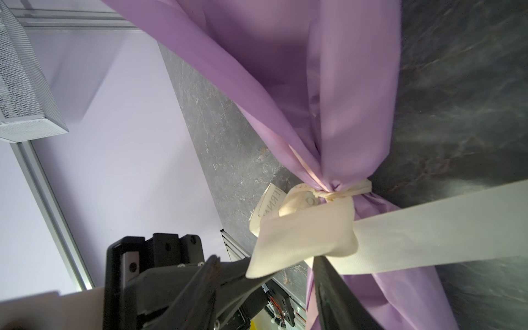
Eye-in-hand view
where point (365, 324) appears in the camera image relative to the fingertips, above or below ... Below
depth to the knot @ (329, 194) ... 12.2 cm
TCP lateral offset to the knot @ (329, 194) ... Right by 4.2 cm
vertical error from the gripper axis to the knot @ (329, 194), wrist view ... Up by 1.3 cm
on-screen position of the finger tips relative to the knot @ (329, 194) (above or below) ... Below
